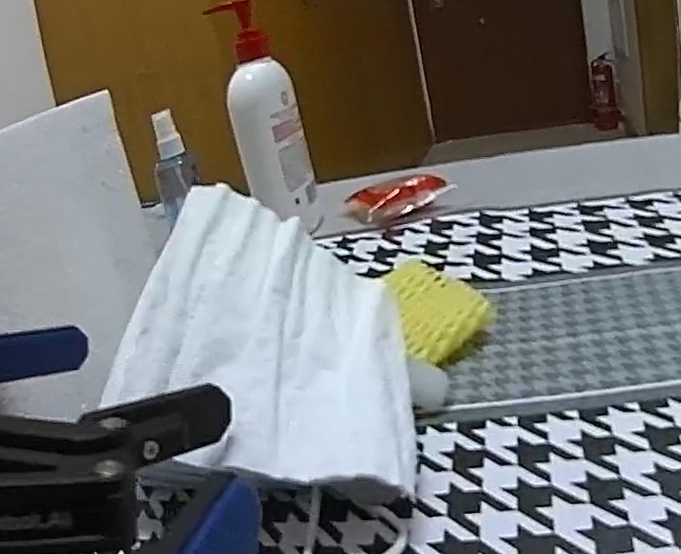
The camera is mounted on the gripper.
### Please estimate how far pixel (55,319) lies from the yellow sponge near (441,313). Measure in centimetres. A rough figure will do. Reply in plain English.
In the real scene, pixel (55,319) and the yellow sponge near (441,313) are separated by 20 centimetres, point to point.

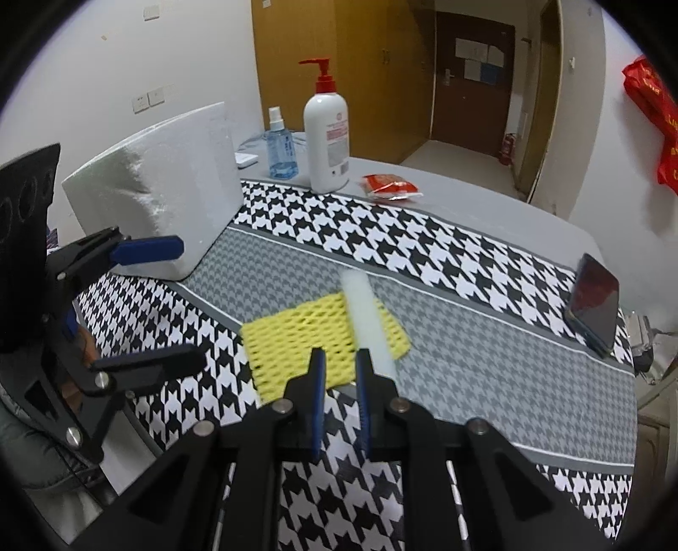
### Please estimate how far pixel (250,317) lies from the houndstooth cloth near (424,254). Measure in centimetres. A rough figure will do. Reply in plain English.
In the real scene, pixel (250,317) and the houndstooth cloth near (424,254) are separated by 18 centimetres, point to point.

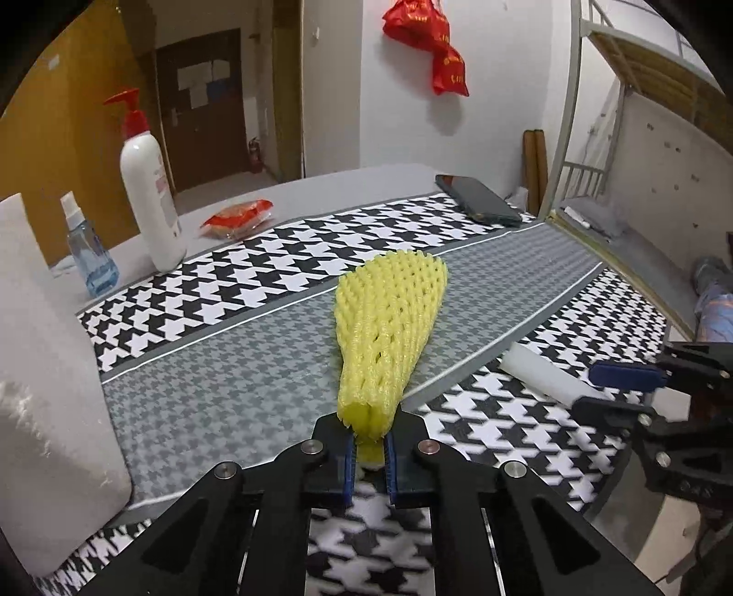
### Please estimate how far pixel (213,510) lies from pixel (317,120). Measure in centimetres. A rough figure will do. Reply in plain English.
In the real scene, pixel (213,510) and pixel (317,120) are separated by 184 centimetres, point to point.

